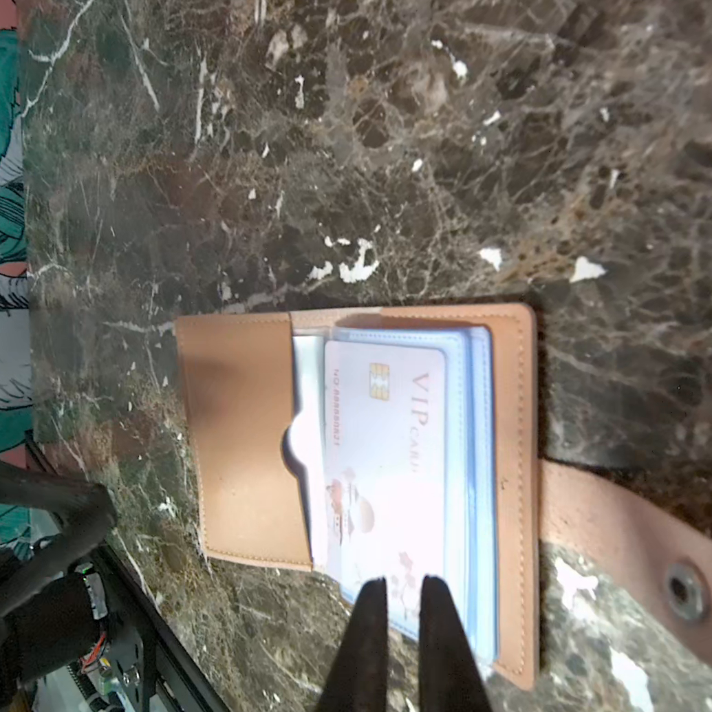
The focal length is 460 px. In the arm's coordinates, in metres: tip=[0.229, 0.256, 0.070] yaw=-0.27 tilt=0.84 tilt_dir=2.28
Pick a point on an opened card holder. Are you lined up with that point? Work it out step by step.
Opened card holder: pixel (243, 425)
Going straight down, the gripper lands at: (509, 527)
Gap right in the picture ~ -0.117 m
Gap up in the picture ~ 0.012 m
Picture right, in the arm's axes = (cos(yaw), sin(yaw)) = (cos(-0.27), sin(-0.27)) = (0.964, -0.267)
Picture up, in the arm's axes = (-sin(yaw), cos(yaw)) = (0.267, 0.964)
Move = gap right * picture right + gap up * picture up = -0.117 * (0.964, -0.267) + 0.012 * (0.267, 0.964) = (-0.110, 0.043) m
Target = tip + move = (0.229, 0.256) + (-0.110, 0.043) = (0.119, 0.299) m
Distance to move = sqrt((-0.110)**2 + 0.043**2) = 0.118 m
Lined up (within 0.02 m)? 0.118 >= 0.02, so no
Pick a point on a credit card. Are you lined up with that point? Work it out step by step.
Credit card: pixel (386, 425)
Going straight down, the gripper lands at: (509, 527)
Gap right in the picture ~ -0.044 m
Gap up in the picture ~ 0.021 m
Picture right, in the arm's axes = (cos(yaw), sin(yaw)) = (cos(-0.27), sin(-0.27)) = (0.964, -0.267)
Picture up, in the arm's axes = (-sin(yaw), cos(yaw)) = (0.267, 0.964)
Move = gap right * picture right + gap up * picture up = -0.044 * (0.964, -0.267) + 0.021 * (0.267, 0.964) = (-0.037, 0.032) m
Target = tip + move = (0.229, 0.256) + (-0.037, 0.032) = (0.192, 0.288) m
Distance to move = sqrt((-0.037)**2 + 0.032**2) = 0.049 m
Lined up (within 0.02 m)? 0.049 >= 0.02, so no
